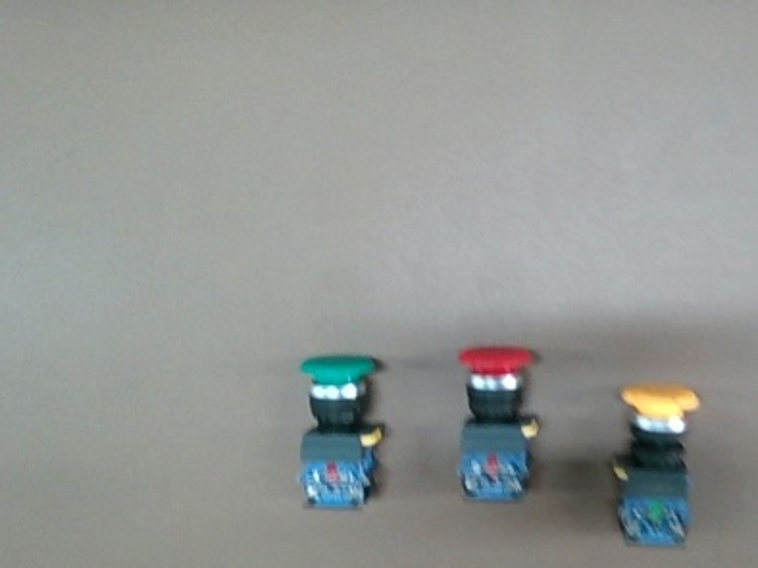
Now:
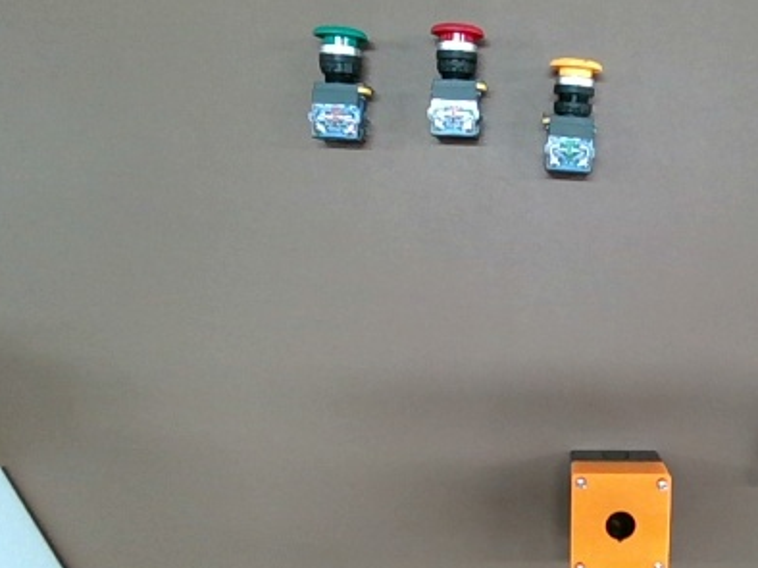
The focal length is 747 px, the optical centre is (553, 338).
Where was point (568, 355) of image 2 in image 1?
out of view
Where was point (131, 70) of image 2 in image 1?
[73, 407]
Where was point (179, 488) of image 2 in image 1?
out of view
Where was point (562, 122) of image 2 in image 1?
[644, 478]
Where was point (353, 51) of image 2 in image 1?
[353, 391]
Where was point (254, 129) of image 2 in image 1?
[231, 479]
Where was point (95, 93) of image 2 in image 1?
[28, 436]
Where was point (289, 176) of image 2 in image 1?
[277, 537]
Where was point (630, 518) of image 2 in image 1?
out of view
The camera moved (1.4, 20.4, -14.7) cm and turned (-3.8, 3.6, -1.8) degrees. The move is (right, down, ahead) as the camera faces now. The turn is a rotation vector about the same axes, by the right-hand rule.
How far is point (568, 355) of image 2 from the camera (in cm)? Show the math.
Match in image 1: out of view, so can't triangulate
Depth by eye ≈ 58.8 cm
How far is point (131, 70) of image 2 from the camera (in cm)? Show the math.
Match in image 1: (73, 407)
Lens distortion: small
Without the rotation = (73, 407) rotated by (3.8, -3.6, 1.8) degrees = (4, 343)
Parallax in y = 343 - 70 = 273 px
Pixels from centre = 343 - 338 = 5 px
Depth = (focal length * move down - pixels from centre * move ahead) / parallax = (747 * 20.4 - 5 * (-14.7)) / 273 = (15238.8 - (-73.5)) / 273 = 15312.3 / 273 = 56.1 cm
